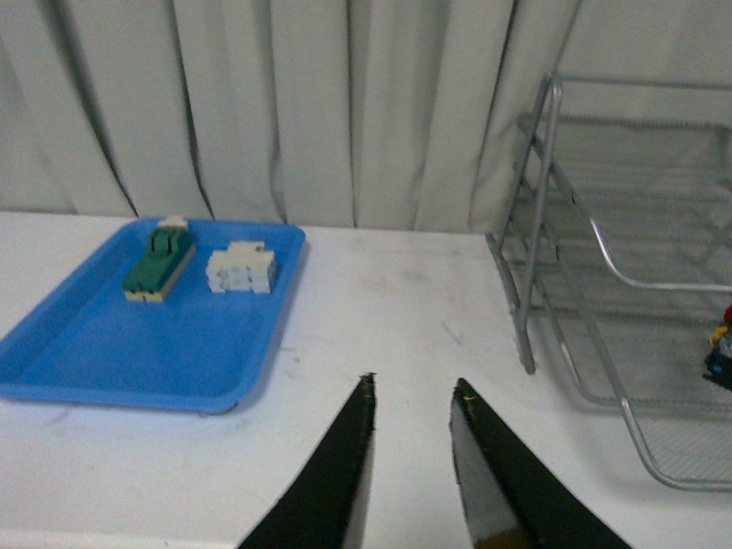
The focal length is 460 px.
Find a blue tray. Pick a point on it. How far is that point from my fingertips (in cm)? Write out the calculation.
Where the fingertips would meet: pixel (405, 377), depth ≈ 10.2 cm
Blue tray: pixel (103, 336), depth ≈ 51.2 cm
Forward = object depth − fingertip depth = 51.2 − 10.2 = 41.0 cm
Right of the fingertips ≈ -30.5 cm
Down from the fingertips ≈ 4.1 cm
Total distance = √(forward² + right² + down²) = √(41.0² + (-30.5)² + 4.1²) = 51.3 cm
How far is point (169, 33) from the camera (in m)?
0.552
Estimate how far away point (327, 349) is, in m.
0.503
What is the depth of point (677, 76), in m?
0.538
